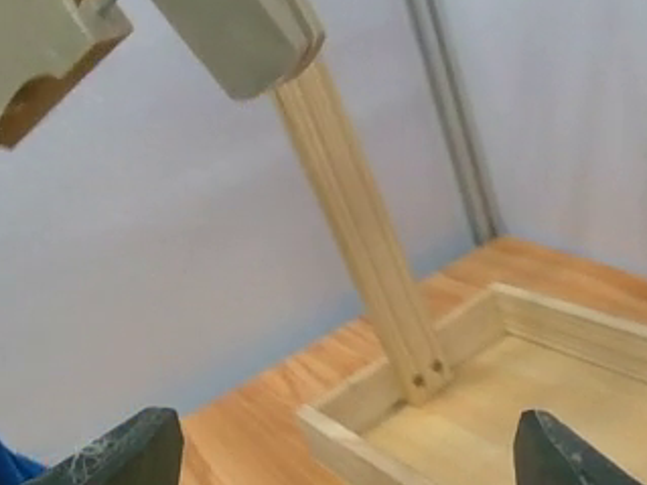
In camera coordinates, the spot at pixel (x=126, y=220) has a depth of 87.3 centimeters.
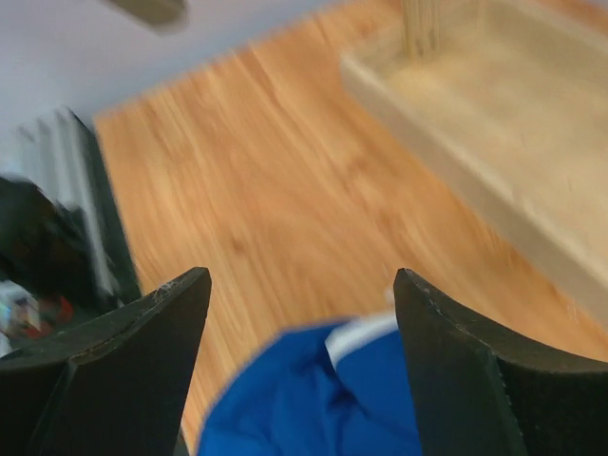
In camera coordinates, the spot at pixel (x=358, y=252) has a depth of 42.4 centimeters.
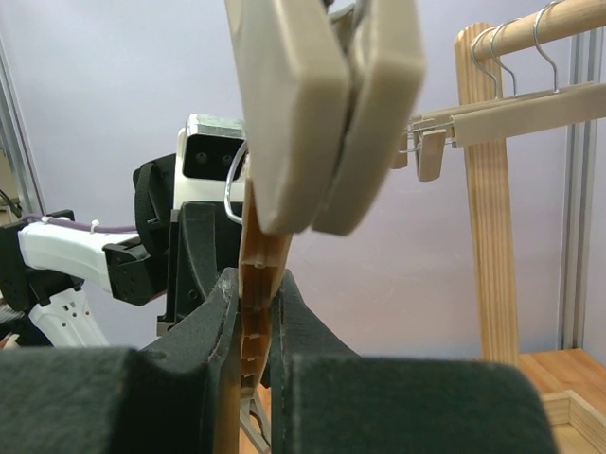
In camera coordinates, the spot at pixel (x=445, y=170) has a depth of 76.7 centimeters.
